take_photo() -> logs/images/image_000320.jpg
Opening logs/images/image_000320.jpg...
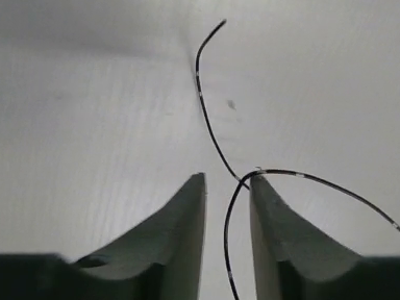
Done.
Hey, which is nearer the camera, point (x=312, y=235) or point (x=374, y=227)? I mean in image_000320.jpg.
Point (x=312, y=235) is nearer the lens.
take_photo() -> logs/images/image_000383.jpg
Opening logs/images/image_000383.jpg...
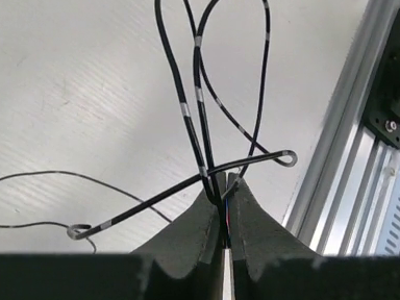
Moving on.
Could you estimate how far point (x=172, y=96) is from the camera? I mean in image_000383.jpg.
I'd say 14.1 in.
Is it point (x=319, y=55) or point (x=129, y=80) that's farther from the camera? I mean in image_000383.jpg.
I think point (x=319, y=55).
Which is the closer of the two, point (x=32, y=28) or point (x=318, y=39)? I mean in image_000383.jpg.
point (x=32, y=28)
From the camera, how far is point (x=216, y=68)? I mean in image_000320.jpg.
The depth is 7.8 in.
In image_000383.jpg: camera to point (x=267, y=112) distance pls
I'd say 15.9 in.
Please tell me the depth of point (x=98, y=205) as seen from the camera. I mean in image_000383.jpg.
Roughly 12.5 in from the viewpoint.
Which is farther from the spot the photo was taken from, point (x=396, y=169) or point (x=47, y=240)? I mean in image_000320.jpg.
Point (x=396, y=169) is further away.
